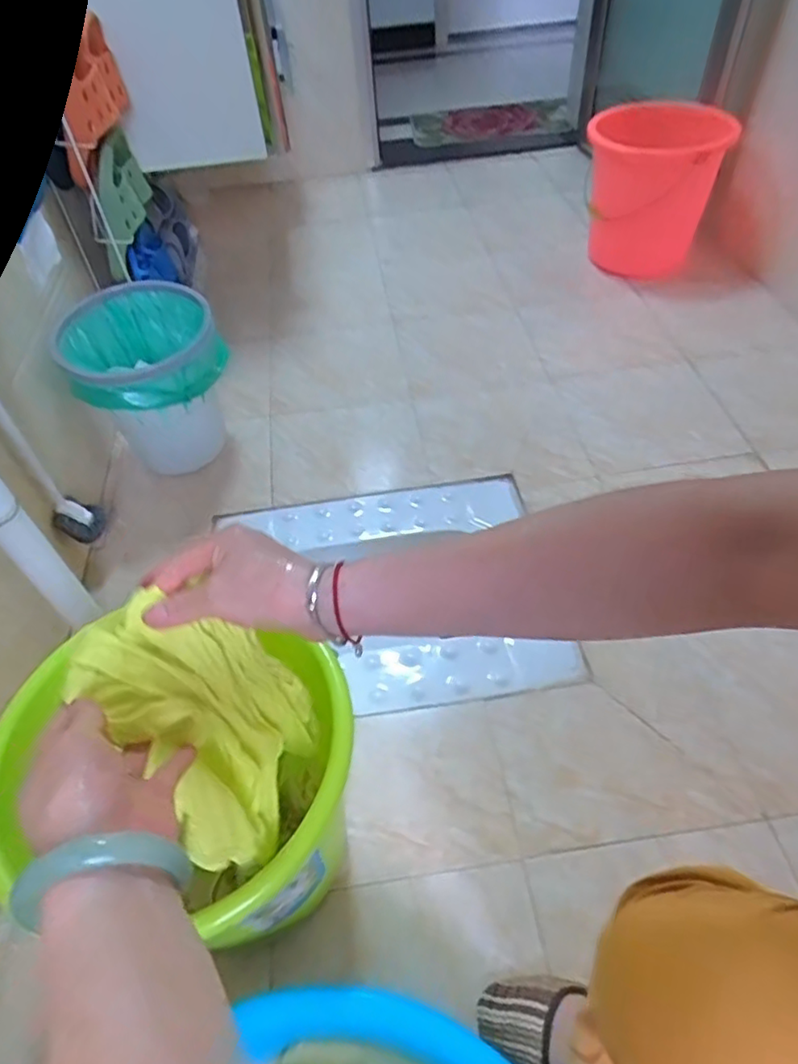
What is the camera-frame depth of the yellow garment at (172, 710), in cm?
46.4
